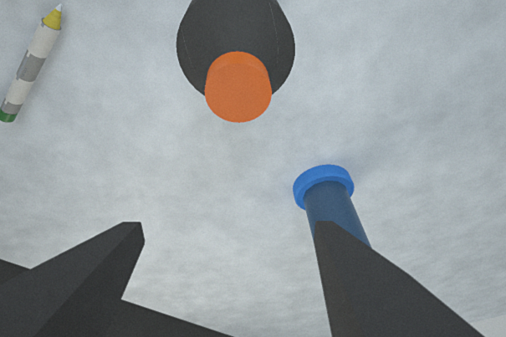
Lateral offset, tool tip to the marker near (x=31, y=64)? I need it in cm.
left by 19.4 centimeters
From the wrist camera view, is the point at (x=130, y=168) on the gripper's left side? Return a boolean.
true
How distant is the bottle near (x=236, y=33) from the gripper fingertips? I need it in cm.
9.0 centimeters
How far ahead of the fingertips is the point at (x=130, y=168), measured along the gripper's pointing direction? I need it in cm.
23.2 centimeters
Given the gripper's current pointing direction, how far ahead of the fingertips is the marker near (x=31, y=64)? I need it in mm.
170 millimeters
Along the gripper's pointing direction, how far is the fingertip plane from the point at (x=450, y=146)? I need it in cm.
26.5 centimeters
